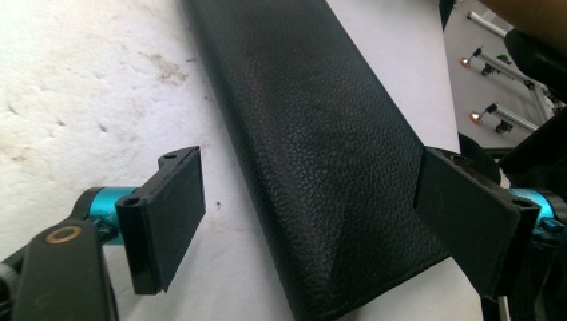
As for the point at (544, 169) and the point at (4, 84), the farther away is the point at (544, 169).
As for the point at (167, 68) and the point at (520, 232), the farther away is the point at (167, 68).
As for the point at (449, 36) and the case seen at (321, 154), the farther away is the point at (449, 36).
The camera is separated from the point at (314, 268) by 10 centimeters.
The distance of the point at (4, 84) from the case seen at (321, 154) is about 13 centimeters.
The camera sees the point at (384, 185) at a depth of 11 centimeters.
The estimated distance from the point at (314, 268) to the point at (520, 232) is 6 centimeters.
